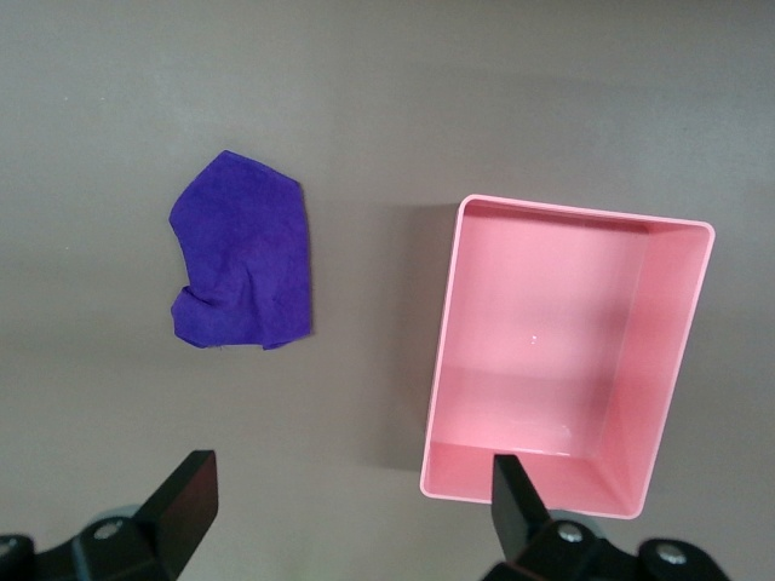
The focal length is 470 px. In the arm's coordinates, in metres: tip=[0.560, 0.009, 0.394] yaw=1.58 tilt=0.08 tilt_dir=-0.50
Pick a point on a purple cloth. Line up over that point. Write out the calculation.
Purple cloth: pixel (237, 220)
Going straight down, the gripper lands at: (391, 279)
Error right in the picture ≈ -0.175 m
Error up in the picture ≈ 0.072 m
Picture right, in the arm's axes = (cos(yaw), sin(yaw)) = (cos(1.58), sin(1.58)) = (-0.009, 1.000)
Picture up, in the arm's axes = (-sin(yaw), cos(yaw)) = (-1.000, -0.009)
Move = error right * picture right + error up * picture up = -0.175 * (-0.009, 1.000) + 0.072 * (-1.000, -0.009) = (-0.070, -0.176) m
Goal = tip + move = (0.560, 0.009) + (-0.070, -0.176) = (0.490, -0.167) m
Distance to move = sqrt((-0.070)^2 + (-0.176)^2) = 0.189 m
Lined up already (within 0.02 m)? 0.189 >= 0.02, so no
